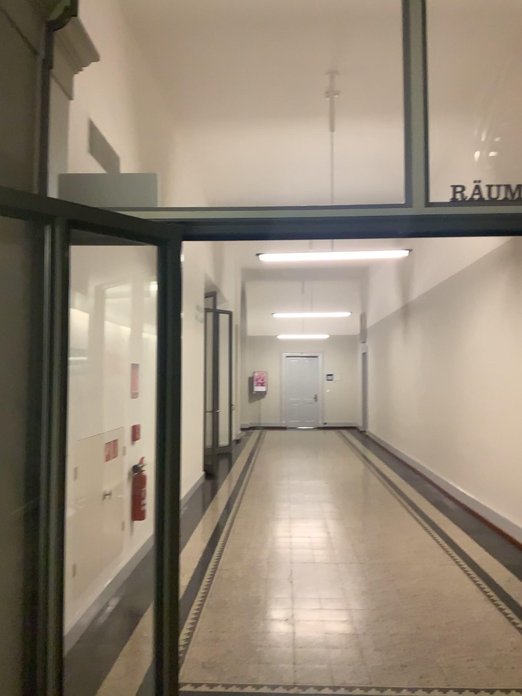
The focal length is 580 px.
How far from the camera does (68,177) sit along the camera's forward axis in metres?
2.02

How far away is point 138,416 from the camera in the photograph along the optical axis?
1915mm

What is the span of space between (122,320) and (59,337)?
26 cm

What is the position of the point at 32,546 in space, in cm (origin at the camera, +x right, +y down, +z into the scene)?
(-73, 66, 185)

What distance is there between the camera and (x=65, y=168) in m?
2.43

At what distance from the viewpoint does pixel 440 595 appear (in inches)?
164

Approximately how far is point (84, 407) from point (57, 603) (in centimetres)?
54

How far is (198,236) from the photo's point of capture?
6.35ft

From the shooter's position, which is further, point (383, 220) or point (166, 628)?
point (383, 220)

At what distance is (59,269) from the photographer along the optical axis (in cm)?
159

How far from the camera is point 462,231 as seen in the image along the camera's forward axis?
1.98 meters

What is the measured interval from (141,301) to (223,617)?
9.13 ft

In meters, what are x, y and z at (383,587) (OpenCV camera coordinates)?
(0.92, 1.84, 4.30)

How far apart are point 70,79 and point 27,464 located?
1.54 m

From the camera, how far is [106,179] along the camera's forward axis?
6.86 feet

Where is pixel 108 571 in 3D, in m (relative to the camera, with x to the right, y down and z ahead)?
(-0.45, 0.68, 1.71)

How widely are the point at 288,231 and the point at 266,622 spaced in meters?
2.82

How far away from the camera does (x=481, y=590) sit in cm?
430

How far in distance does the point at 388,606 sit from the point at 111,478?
296 cm
